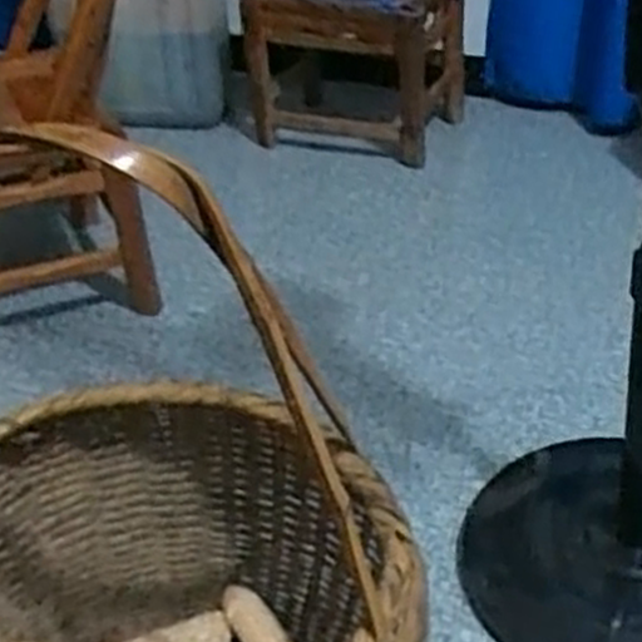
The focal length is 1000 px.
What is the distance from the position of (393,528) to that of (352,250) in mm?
887

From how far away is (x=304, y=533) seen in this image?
0.906 meters

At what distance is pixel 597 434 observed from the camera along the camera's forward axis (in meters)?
1.215

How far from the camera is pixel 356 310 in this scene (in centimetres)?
142.1

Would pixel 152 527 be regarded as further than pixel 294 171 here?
No

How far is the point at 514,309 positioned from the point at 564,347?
0.370ft

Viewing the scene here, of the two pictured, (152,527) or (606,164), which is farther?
(606,164)

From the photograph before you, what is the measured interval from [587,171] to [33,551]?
3.922 feet

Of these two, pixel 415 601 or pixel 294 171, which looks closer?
pixel 415 601

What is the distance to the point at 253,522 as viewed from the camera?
924 mm

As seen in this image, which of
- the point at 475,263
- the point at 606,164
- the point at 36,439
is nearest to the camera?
the point at 36,439

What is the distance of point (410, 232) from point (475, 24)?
503mm

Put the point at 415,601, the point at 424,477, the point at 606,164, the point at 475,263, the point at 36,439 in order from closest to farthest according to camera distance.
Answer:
the point at 415,601 < the point at 36,439 < the point at 424,477 < the point at 475,263 < the point at 606,164

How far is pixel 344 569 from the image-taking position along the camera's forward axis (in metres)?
0.897

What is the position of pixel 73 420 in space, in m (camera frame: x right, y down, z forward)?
(-0.206, 0.083, 0.869)

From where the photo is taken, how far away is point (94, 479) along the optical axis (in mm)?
906

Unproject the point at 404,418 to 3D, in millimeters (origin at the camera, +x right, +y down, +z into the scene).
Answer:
(105, 121, 1255)

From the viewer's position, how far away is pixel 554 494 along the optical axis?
3.964ft

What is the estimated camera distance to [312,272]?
1479mm

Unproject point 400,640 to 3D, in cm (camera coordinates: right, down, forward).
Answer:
(5.2, 20.8, 65.8)

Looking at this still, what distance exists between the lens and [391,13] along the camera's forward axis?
158.9cm

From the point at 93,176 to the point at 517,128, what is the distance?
897 mm

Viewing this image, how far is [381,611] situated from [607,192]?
3.897 feet
